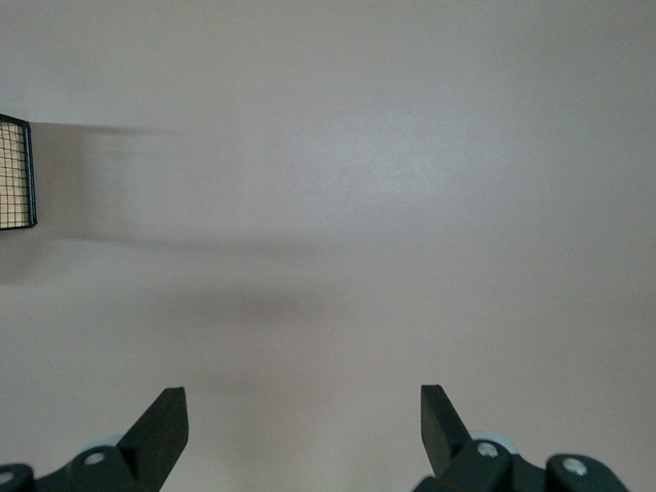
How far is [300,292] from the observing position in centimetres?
62.3

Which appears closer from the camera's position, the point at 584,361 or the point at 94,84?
the point at 94,84

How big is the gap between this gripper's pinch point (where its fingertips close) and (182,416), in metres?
0.05

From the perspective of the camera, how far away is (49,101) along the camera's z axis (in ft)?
1.93

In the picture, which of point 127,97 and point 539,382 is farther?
point 539,382

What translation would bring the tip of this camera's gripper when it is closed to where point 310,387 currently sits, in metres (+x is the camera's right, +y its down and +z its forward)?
(-0.022, 0.168, 0.478)

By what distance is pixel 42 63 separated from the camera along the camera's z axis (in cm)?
58.3

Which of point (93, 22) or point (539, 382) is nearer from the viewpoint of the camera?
point (93, 22)

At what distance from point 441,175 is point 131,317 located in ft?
1.75

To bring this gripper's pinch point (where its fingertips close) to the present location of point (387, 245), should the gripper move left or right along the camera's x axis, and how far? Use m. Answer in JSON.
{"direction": "right", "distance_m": 0.099}

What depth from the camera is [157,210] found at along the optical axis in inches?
23.96

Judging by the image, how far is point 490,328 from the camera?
62.9cm

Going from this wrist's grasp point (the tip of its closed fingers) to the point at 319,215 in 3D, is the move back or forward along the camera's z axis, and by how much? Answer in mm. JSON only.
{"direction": "forward", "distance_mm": 444}

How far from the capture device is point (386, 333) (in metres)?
0.63

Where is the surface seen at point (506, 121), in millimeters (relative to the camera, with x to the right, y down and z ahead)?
(264, -189, 590)

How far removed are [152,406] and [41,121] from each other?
64.1 cm

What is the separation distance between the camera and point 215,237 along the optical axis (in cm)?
61.3

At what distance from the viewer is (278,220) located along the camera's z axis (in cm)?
61.0

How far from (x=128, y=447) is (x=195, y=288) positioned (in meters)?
0.53

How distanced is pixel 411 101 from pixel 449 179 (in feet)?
0.42

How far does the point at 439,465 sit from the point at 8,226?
0.67 meters

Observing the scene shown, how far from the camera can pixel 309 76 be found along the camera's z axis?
584 millimetres

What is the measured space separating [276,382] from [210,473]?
0.646ft

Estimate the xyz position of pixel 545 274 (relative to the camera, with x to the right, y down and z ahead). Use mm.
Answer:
(337, 42, 618)

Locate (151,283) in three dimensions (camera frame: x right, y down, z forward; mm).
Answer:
(-282, 56, 622)
